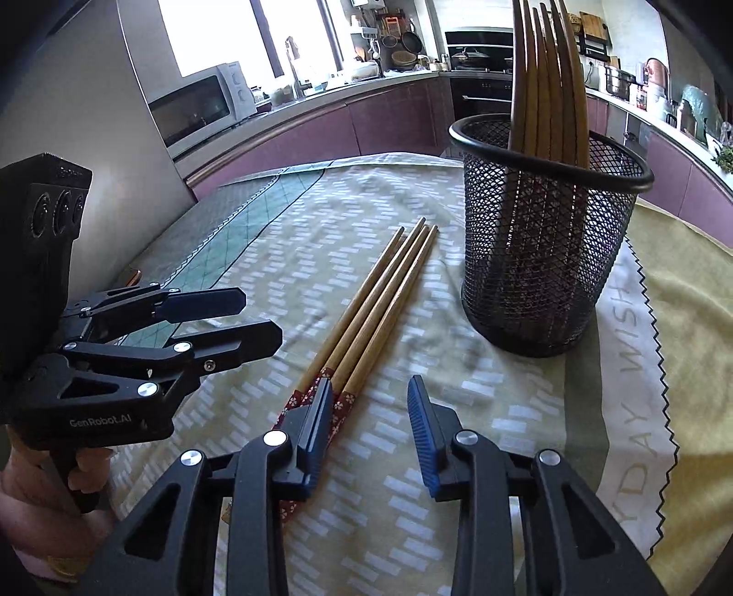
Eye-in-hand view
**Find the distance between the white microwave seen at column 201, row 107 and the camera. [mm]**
Looks like 561 mm.

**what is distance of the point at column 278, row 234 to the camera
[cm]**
It's about 25.0 cm away.

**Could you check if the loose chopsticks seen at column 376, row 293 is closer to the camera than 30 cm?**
yes

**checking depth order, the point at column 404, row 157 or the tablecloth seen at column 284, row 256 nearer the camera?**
Should be the tablecloth seen at column 284, row 256.

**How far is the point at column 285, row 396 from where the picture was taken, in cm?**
It's about 14.0 cm away.

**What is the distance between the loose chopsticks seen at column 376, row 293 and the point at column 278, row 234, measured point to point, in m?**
It's about 0.138 m.

